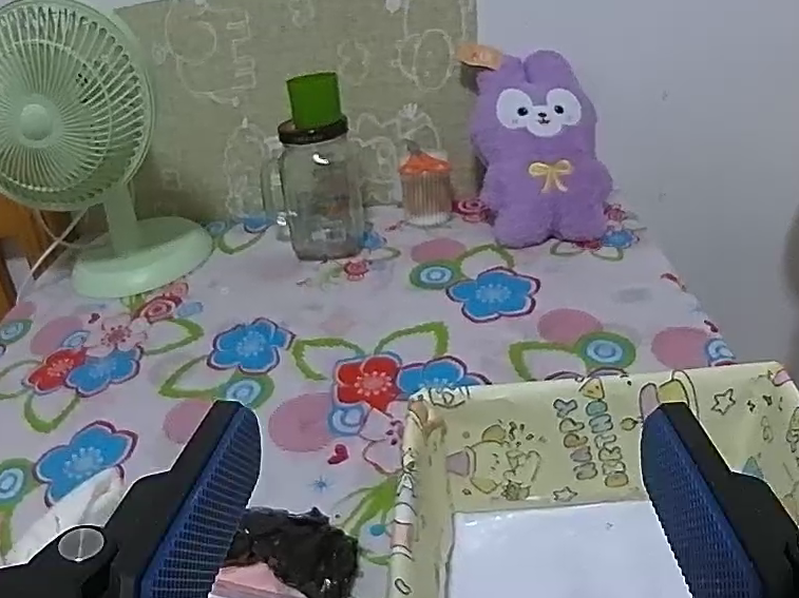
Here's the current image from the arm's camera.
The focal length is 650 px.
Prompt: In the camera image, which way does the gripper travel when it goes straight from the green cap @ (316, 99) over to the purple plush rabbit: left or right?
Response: Right

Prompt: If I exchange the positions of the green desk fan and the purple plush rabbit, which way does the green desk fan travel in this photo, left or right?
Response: Right

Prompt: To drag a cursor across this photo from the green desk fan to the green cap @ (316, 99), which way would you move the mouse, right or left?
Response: Right

